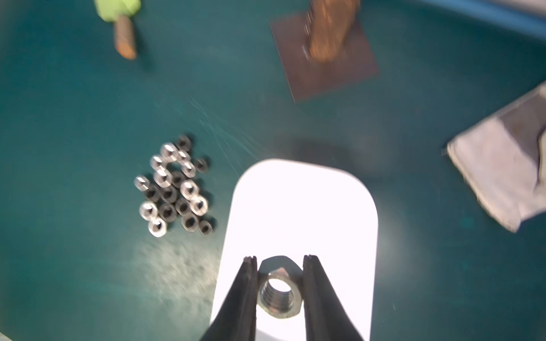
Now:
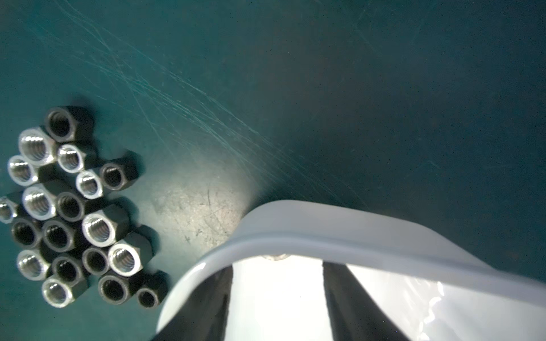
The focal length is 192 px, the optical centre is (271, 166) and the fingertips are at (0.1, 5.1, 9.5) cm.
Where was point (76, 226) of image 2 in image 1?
[179, 190]
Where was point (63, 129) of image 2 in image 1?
[183, 144]
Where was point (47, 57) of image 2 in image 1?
[179, 118]
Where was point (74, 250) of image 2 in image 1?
[174, 203]
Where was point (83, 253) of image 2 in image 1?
[178, 204]
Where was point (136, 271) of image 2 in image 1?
[204, 213]
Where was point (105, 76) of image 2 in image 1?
[203, 126]
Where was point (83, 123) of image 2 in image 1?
[191, 143]
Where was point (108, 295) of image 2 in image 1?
[187, 225]
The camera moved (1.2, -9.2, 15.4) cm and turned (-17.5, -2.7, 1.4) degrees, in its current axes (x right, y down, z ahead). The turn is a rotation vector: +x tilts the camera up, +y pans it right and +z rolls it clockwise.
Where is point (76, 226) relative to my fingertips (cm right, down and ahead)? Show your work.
In image 1: (179, 190)
Lens distortion: small
Corrected for the turn = (179, 190) rotated by (17.5, 2.7, -1.4) degrees = (189, 133)
Disparity in x = 189 - 76 = 113 px
Pixels from centre = 189 - 271 = -82 px
Depth = (focal length · move right - pixels from centre · move ahead) / disparity = (192 · 1.2 - (-82) · 15.4) / 113 = (230.4 - (-1262.8)) / 113 = 1493.2 / 113 = 13.2 cm
Right of the camera ≈ -13.5 cm
Down from the camera ≈ 3.8 cm
From the fingertips = (right, down, depth) - fingertips = (-13.5, 3.8, 13.2) - (0.1, 5.1, 9.5) = (-13.6, -1.3, 3.7) cm
Between the fingers? no
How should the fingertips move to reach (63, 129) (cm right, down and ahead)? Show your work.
In image 1: (183, 144)
Lens distortion: small
Corrected for the turn = (183, 144) rotated by (17.5, 2.7, -1.4) degrees = (186, 84)
Disparity in x = 186 - 63 = 123 px
Pixels from centre = 186 - 271 = -85 px
Depth = (focal length · move right - pixels from centre · move ahead) / disparity = (192 · 1.2 - (-85) · 15.4) / 123 = (230.4 - (-1309)) / 123 = 1539.4 / 123 = 12.5 cm
Right of the camera = (x - centre x) · depth / focal length = (63 - 271) · 12.5 / 192 = -13.5 cm
Down from the camera = (y - centre y) · depth / focal length = (129 - 166) · 12.5 / 192 = -2.4 cm
From the fingertips = (right, down, depth) - fingertips = (-13.5, -2.4, 12.5) - (0.1, 5.1, 9.5) = (-13.6, -7.5, 3.0) cm
Between the fingers? no
